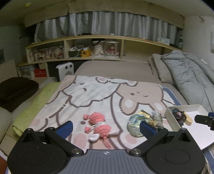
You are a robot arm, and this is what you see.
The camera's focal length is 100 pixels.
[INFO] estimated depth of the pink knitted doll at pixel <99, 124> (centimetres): 32
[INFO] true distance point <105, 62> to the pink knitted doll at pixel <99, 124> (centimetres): 89
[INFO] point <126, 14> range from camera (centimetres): 114
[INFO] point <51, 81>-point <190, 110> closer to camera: point <190, 110>
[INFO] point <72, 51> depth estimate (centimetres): 121
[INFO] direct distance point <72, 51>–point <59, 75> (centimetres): 39
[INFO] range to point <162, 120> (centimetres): 38
